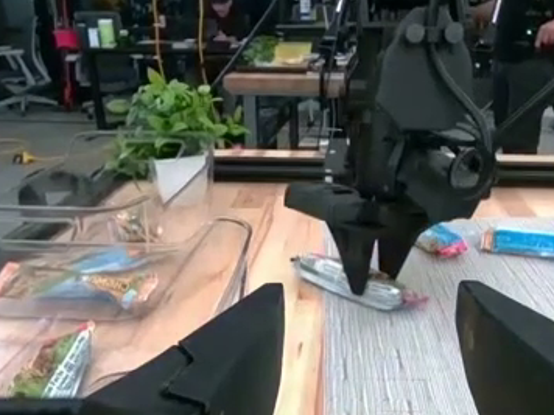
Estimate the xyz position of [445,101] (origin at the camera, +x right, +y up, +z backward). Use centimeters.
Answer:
(10.8, 6.8, -31.5)

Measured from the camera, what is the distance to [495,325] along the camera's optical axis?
0.081 m

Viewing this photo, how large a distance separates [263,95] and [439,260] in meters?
1.754

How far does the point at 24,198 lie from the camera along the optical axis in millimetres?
685

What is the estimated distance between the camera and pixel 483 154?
329mm

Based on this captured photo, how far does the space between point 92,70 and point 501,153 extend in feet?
13.835

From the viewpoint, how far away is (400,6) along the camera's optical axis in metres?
0.363

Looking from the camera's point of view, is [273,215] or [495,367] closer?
[495,367]

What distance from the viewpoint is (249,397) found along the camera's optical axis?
77mm

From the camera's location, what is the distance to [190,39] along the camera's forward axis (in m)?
4.297

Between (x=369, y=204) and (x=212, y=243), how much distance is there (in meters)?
0.252

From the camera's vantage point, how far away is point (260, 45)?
2404 mm

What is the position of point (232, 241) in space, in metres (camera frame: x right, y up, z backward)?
(-0.048, -0.039, -0.572)

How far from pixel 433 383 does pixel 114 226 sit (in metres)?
0.428

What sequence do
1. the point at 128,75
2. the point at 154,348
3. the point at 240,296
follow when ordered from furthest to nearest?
the point at 128,75
the point at 240,296
the point at 154,348

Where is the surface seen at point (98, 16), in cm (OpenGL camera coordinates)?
(-139.6, 151.5, -417.5)

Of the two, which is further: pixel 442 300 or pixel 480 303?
pixel 442 300

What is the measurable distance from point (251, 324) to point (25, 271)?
479mm

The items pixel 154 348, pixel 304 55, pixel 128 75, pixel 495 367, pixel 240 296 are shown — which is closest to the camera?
pixel 495 367

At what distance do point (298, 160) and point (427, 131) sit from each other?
47.8cm

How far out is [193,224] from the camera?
62.7cm

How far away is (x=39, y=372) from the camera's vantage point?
355 mm

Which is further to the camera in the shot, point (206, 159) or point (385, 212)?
point (206, 159)
